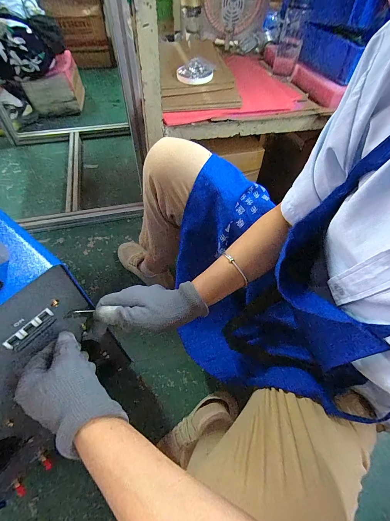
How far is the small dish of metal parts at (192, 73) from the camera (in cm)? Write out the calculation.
Endpoints: (176, 71), (213, 71)
Actual size: about 10.2 cm
Size in pixels = 213 - 176 = 37 px
Focal length: about 260 px
Depth = focal length * actual size / size in pixels = 260 * 10.2 / 37 = 71.7 cm
